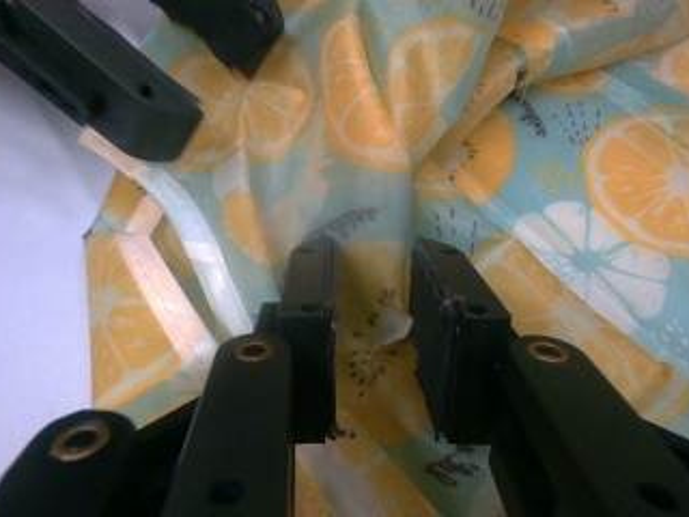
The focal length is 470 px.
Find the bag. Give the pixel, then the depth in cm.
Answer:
[625, 162], 14.0 cm

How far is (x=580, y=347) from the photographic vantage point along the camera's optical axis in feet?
0.311

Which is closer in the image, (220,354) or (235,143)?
(220,354)

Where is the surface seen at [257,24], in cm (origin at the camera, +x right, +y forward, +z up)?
(-1.9, 10.0, 5.1)

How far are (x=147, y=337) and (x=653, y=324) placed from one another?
0.120 meters

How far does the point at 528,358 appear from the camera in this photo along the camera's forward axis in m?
0.070

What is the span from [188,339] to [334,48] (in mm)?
68

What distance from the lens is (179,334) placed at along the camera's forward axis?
95 millimetres

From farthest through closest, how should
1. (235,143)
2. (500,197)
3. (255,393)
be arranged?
(500,197), (235,143), (255,393)

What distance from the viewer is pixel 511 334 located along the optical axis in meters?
0.075

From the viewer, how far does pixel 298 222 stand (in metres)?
0.099

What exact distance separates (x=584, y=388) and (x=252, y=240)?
0.066 meters

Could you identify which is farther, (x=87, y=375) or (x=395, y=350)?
(x=87, y=375)

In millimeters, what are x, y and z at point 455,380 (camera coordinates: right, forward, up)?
(18, 76, -20)

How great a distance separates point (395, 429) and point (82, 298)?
0.099 meters

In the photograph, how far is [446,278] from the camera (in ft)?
0.272

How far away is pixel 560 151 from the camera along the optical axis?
0.468ft

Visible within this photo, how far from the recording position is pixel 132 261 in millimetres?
102
